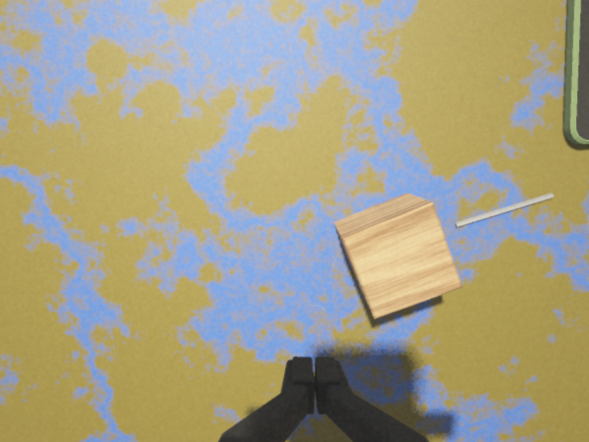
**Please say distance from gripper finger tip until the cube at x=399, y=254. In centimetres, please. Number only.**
8.2

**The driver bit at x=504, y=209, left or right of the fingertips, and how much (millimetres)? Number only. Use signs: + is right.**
116

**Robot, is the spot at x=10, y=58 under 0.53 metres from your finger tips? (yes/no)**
Yes

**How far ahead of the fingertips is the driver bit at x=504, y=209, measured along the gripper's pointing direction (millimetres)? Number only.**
104

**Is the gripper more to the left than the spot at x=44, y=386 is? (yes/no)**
No

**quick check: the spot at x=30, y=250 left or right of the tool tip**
left

